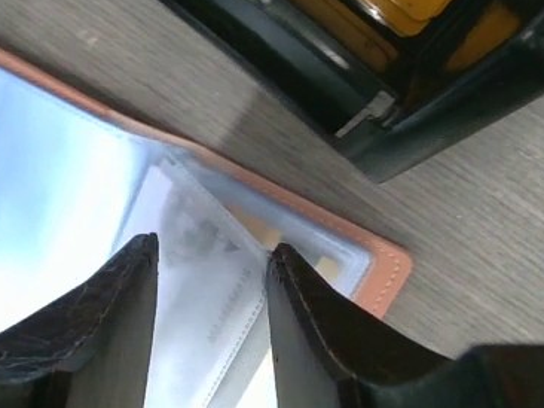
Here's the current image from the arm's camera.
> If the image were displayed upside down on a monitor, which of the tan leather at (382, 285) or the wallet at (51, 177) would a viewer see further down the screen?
the wallet
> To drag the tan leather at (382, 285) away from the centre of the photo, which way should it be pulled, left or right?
right
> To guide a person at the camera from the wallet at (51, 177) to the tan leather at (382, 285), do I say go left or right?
right
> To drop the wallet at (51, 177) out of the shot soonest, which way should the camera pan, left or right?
right
